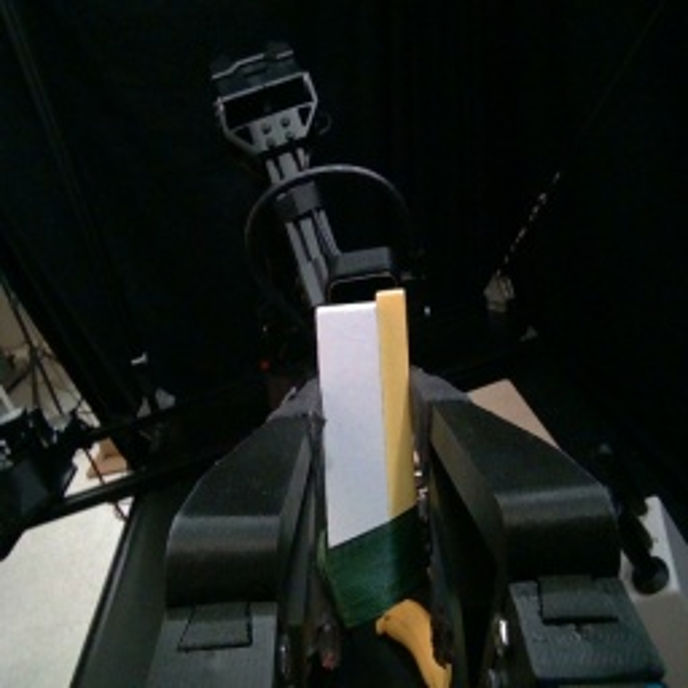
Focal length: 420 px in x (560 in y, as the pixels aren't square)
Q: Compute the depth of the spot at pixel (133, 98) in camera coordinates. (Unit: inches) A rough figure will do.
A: The spot at pixel (133, 98) sits about 29 in away.
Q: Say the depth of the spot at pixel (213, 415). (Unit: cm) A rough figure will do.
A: Close to 89 cm.
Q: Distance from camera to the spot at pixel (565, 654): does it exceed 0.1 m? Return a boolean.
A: false
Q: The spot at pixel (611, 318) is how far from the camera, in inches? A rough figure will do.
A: Looks like 23 in.
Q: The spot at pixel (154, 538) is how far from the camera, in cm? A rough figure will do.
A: The depth is 67 cm.
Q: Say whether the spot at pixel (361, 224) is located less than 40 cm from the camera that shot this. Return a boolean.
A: false
